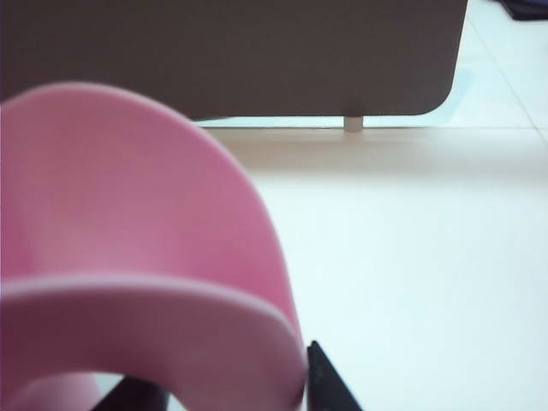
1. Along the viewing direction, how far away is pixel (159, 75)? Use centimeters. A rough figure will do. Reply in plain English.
The distance from the camera to pixel (159, 75) is 48 centimeters.
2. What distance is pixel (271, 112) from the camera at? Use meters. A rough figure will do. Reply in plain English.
Pixel (271, 112) lies at roughly 0.49 meters from the camera.
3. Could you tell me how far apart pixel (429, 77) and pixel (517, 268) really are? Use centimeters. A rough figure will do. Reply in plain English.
The 3D distance between pixel (429, 77) and pixel (517, 268) comes to 23 centimeters.
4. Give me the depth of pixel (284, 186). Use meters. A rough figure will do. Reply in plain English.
The camera is separated from pixel (284, 186) by 0.41 meters.
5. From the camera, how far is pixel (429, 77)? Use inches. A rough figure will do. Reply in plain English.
The distance from the camera to pixel (429, 77) is 17 inches.
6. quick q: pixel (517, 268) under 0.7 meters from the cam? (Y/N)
Y
